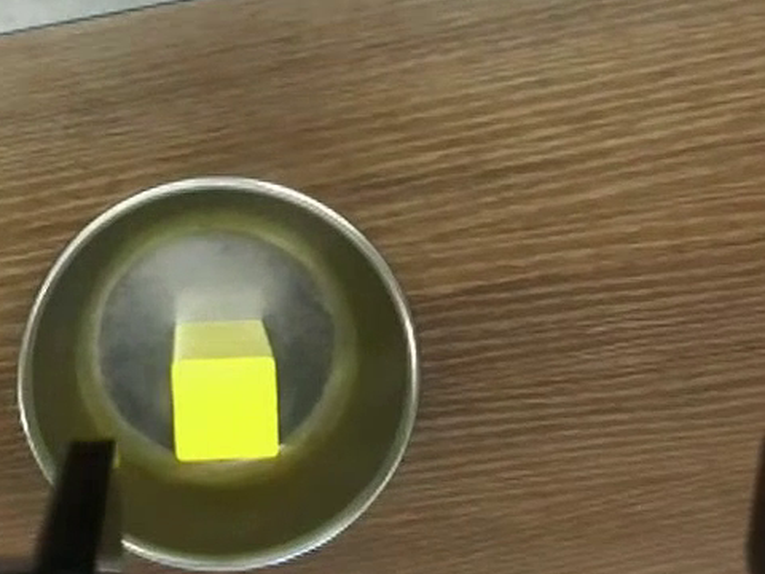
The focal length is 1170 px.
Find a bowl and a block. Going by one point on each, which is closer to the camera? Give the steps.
Bowl: at (235, 525), depth: about 37.4 cm
Block: at (225, 408), depth: about 32.2 cm
Compare the depths: 32.2 < 37.4
Closer to the camera: block
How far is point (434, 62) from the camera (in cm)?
37.2
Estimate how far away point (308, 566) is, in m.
0.410
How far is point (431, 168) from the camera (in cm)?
38.0
